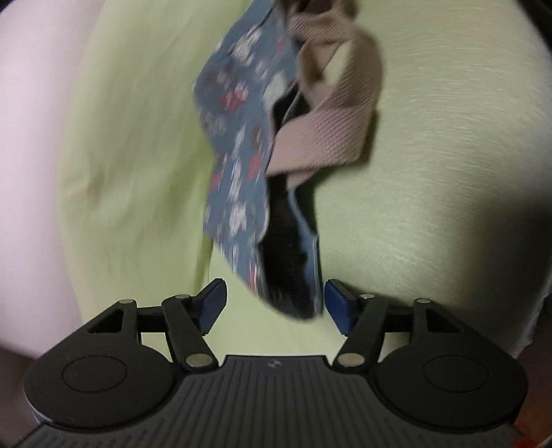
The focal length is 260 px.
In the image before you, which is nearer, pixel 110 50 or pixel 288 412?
pixel 288 412

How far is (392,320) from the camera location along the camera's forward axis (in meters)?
0.088

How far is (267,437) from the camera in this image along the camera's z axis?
3.8cm

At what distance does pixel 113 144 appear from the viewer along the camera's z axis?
1.697 feet

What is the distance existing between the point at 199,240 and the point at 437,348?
2.133 ft

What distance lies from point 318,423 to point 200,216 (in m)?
0.634

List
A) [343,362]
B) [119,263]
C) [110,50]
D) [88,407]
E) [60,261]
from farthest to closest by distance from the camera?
[60,261] > [119,263] > [110,50] > [343,362] > [88,407]

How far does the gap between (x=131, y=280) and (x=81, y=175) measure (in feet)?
1.063

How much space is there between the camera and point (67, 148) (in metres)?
0.500

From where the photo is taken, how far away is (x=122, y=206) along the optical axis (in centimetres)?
57.6

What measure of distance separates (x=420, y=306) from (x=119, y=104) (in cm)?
66.7

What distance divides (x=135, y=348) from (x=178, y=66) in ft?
2.046

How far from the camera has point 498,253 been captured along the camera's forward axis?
0.231 feet

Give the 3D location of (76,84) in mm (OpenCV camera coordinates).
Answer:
(-514, -372, 446)

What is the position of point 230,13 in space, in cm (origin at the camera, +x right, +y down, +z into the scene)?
(-11.1, -53.3, 47.3)

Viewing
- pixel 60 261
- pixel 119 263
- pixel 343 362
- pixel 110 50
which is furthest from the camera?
pixel 60 261

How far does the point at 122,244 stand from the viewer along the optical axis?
2.003 feet

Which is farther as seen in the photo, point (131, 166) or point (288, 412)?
point (131, 166)

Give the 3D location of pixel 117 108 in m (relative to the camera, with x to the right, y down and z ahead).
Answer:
(-0.374, -0.284, 0.488)

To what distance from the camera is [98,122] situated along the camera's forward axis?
487 mm

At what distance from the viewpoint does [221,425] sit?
4.0cm

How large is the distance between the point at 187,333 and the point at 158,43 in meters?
0.655
